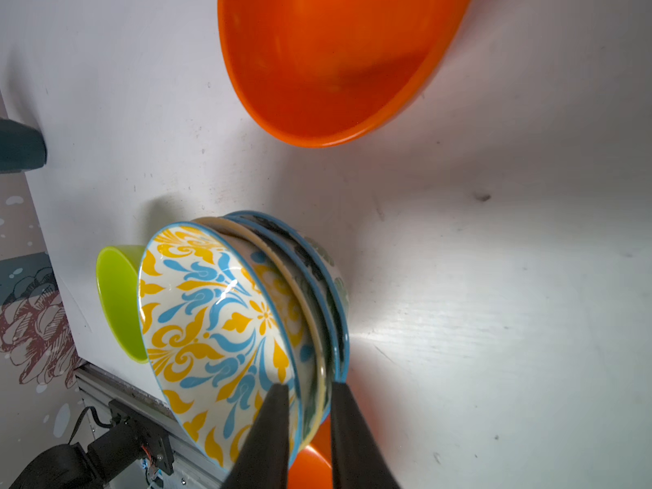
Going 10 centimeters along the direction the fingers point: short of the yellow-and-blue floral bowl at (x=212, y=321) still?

no

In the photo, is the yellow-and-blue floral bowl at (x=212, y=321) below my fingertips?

No.

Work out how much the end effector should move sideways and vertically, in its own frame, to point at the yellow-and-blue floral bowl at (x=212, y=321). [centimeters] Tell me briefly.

Shift 6.5 centimeters left and 3.9 centimeters down.

